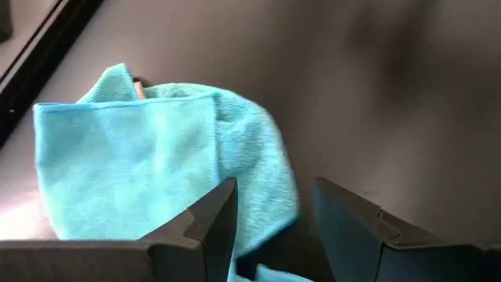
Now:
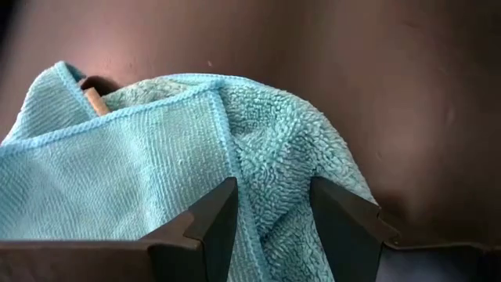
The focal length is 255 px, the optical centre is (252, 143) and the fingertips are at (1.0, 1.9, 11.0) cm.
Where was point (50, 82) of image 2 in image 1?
[115, 73]
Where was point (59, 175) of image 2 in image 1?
[109, 128]
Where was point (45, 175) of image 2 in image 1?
[100, 126]
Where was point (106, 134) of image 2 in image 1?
[142, 110]
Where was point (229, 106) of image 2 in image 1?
[219, 106]
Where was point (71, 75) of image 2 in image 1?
[128, 72]
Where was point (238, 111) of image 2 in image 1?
[223, 109]
